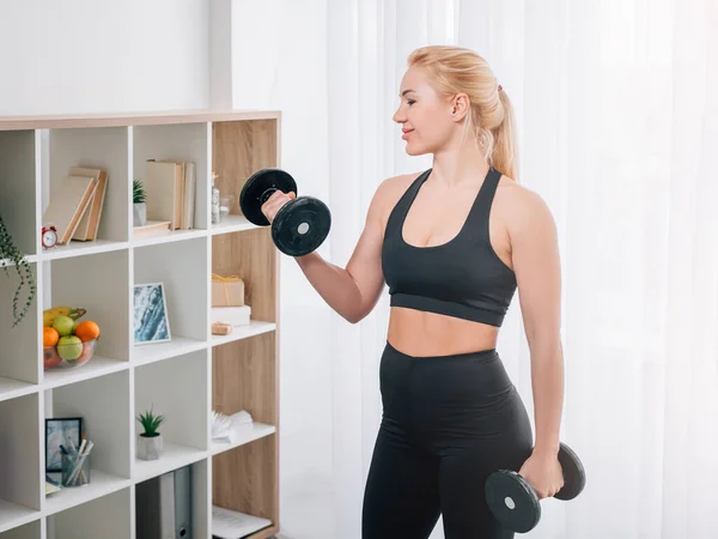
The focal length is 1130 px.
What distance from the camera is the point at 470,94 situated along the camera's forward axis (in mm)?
2270

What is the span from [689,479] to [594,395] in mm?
353

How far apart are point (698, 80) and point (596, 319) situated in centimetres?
73

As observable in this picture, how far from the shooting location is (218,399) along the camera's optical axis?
12.3 ft

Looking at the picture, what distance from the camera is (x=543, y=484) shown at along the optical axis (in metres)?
2.23

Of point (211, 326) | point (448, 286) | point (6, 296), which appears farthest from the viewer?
point (211, 326)

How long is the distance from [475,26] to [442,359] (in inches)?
55.4

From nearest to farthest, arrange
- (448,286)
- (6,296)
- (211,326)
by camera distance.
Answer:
1. (448,286)
2. (6,296)
3. (211,326)

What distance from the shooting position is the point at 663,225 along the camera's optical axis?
10.3 feet

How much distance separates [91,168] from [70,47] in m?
0.46

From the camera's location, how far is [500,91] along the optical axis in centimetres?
233

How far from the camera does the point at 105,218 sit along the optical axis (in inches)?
120

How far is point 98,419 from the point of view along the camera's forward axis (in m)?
3.18

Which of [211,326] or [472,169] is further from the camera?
[211,326]

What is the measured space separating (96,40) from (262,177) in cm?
125

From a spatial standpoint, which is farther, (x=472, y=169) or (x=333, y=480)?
(x=333, y=480)

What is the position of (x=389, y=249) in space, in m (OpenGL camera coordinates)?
(0.06, 0.04, -2.31)

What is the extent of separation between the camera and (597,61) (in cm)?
315

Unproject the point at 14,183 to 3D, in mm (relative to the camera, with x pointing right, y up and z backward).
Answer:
(-841, 209, -2766)

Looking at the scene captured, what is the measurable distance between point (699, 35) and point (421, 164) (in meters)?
0.91

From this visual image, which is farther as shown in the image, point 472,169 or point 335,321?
point 335,321

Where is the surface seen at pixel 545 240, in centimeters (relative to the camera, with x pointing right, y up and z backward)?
(36, 6, -221)

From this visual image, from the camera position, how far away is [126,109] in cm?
348
